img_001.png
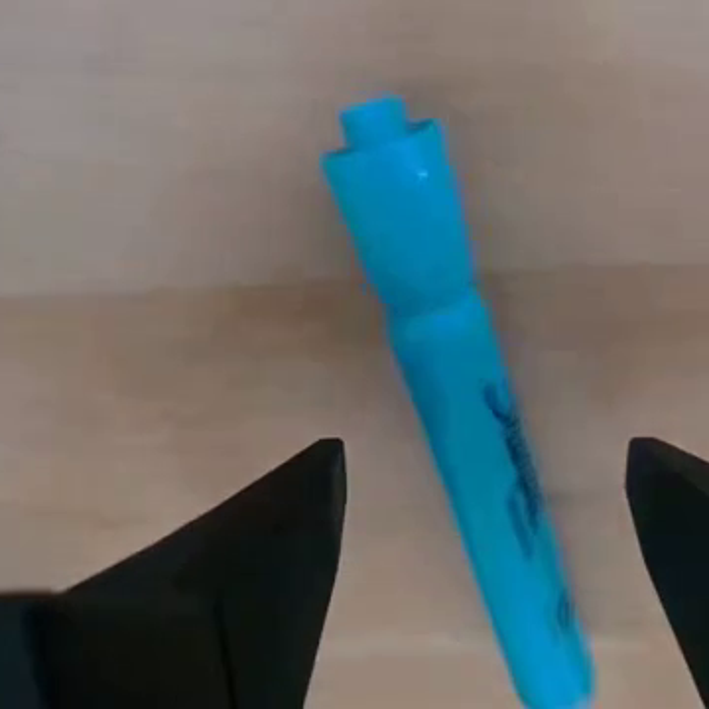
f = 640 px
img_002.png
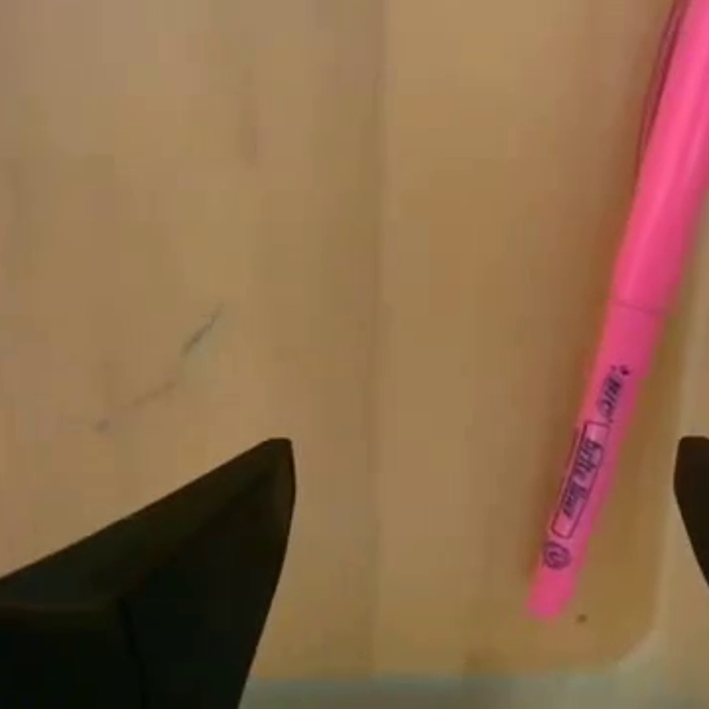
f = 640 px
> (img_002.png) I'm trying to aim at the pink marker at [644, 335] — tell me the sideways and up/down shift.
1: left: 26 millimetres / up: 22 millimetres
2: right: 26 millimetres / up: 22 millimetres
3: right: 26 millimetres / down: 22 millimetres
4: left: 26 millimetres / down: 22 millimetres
2
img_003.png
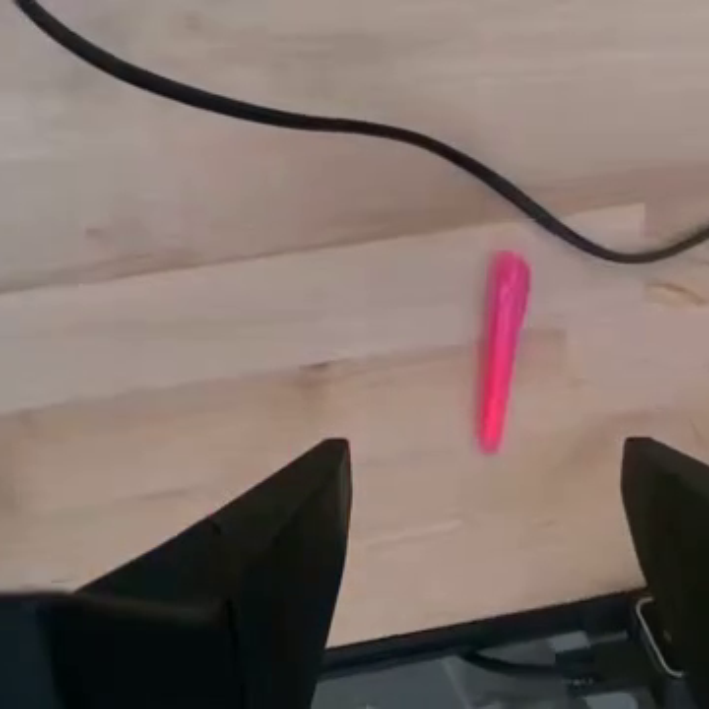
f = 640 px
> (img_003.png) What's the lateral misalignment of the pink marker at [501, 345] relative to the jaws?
right: 17 millimetres
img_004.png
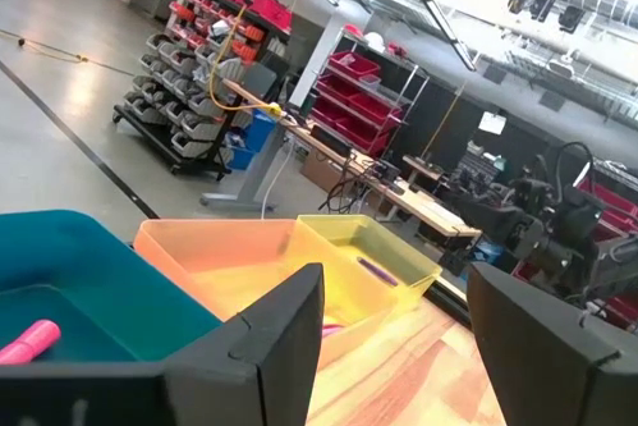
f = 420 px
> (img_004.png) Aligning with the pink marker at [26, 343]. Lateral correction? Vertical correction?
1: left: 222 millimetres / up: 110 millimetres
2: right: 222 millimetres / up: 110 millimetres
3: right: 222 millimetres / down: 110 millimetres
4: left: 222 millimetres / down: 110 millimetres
4
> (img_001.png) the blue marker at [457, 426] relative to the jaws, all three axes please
left: 6 millimetres / up: 10 millimetres / back: 4 millimetres
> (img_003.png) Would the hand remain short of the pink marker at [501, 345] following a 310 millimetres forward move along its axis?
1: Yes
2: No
2
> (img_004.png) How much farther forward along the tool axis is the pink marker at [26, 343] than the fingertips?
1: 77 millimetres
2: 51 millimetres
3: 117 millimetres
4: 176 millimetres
3
